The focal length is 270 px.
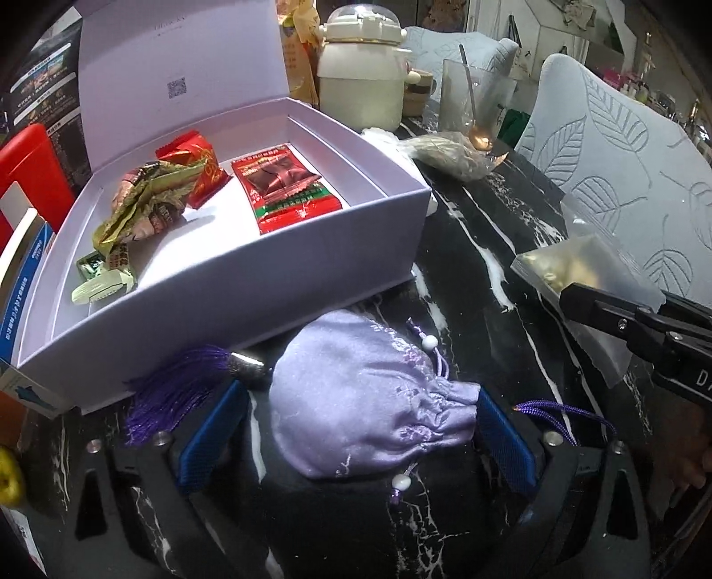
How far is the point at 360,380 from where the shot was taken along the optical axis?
0.087 m

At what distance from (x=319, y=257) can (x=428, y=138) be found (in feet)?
0.556

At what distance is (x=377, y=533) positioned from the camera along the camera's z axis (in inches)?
3.13

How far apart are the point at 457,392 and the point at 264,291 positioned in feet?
0.285

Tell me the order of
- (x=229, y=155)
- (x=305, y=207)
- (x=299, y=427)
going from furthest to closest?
(x=229, y=155) → (x=305, y=207) → (x=299, y=427)

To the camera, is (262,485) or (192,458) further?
(262,485)

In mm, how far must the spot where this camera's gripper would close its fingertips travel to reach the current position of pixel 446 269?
83

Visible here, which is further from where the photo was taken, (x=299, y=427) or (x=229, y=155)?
(x=229, y=155)

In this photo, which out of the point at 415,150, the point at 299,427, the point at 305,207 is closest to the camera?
the point at 299,427

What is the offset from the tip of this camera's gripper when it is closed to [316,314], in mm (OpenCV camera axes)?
(-18, -28, 2)

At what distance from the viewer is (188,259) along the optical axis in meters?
0.155

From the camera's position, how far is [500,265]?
16.4 centimetres

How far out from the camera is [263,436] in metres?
0.102

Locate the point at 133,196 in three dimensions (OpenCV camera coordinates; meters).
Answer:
(-0.145, -0.069, 0.126)

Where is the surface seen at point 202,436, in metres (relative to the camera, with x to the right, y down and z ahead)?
(-0.048, 0.043, 0.069)

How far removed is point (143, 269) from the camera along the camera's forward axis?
15.0 centimetres

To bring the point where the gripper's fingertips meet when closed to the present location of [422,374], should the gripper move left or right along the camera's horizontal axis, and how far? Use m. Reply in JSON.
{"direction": "right", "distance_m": 0.025}

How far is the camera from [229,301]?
98 millimetres

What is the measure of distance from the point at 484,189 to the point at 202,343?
0.835 ft

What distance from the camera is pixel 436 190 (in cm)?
21.3

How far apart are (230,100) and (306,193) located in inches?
5.90

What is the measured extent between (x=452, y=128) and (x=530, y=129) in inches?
7.16

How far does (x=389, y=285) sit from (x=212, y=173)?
176 millimetres

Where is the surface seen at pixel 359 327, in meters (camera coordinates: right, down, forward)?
(0.002, 0.009, 0.100)

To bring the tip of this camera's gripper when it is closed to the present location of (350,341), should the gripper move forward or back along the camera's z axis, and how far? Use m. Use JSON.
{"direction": "back", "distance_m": 0.036}

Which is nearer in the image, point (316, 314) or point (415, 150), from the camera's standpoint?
point (316, 314)

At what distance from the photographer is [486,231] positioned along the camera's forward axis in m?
0.184
